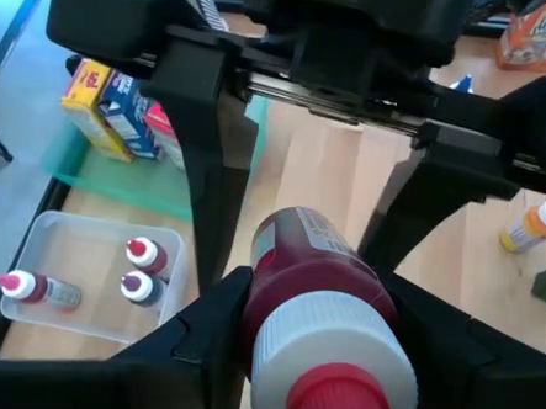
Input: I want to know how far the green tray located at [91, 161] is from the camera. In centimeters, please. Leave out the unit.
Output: 56.6
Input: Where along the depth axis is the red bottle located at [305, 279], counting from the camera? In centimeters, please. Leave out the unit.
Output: 7.9
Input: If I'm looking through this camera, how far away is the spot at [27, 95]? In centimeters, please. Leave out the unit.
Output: 175.0
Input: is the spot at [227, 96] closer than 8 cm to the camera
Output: no
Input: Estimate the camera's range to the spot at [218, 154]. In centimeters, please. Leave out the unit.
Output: 13.6
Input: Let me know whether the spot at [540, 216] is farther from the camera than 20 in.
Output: no
